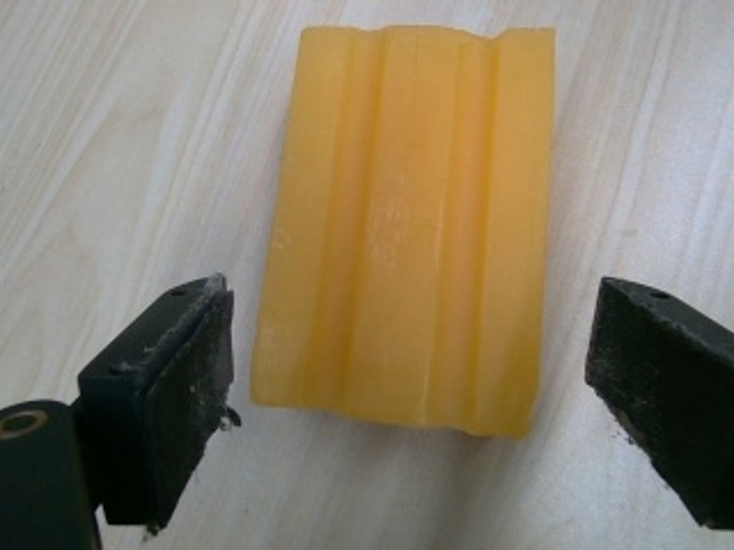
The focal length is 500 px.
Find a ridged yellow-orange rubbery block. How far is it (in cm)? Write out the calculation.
Location: (409, 218)
Edges: (274, 218), (547, 233)
Size in the image = sqrt((547 - 274)^2 + (233 - 218)^2) = 273 px
Physical size ≈ 6.9 cm
Depth = focal length * physical size / size in the image = 500 * 6.9 / 273 = 12.6 cm
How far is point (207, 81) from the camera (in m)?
0.177
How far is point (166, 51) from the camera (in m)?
0.181
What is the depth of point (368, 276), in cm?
12.5
